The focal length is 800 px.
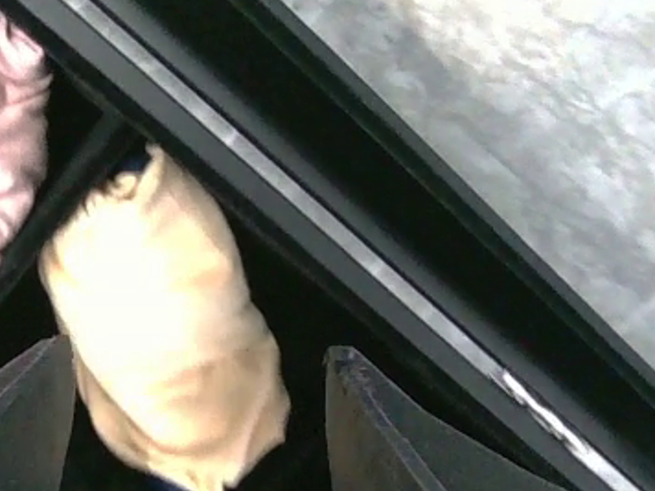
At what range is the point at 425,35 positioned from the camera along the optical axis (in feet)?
0.828

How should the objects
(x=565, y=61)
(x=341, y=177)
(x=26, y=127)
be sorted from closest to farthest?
(x=341, y=177) < (x=26, y=127) < (x=565, y=61)

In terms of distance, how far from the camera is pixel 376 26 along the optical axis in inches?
9.70

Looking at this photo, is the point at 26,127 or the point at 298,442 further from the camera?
the point at 298,442

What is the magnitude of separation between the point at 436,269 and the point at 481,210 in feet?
0.057

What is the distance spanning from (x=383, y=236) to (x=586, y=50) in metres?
0.140

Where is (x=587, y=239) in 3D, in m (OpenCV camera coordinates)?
(0.088, -0.002, 0.289)

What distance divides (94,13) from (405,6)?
12.6 cm

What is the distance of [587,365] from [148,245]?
4.15 inches

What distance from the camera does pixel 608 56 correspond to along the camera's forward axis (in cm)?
27.7

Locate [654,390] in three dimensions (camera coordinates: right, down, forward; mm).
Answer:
(74, 33, 192)

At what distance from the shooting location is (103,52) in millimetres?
149

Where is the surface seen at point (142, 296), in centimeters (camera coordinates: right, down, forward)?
(-4.6, 1.3, 19.2)

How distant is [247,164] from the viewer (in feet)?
0.538

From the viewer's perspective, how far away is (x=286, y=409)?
0.214m

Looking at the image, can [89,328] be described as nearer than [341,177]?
No

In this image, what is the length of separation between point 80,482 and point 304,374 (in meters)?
0.067

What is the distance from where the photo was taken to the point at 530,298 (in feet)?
0.592

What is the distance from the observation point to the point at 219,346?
208 mm

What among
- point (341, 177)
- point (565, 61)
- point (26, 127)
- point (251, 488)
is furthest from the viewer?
point (565, 61)

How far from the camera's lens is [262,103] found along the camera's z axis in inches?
6.07

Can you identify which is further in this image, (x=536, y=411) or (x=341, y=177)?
(x=536, y=411)

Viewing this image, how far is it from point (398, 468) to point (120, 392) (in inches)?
5.04
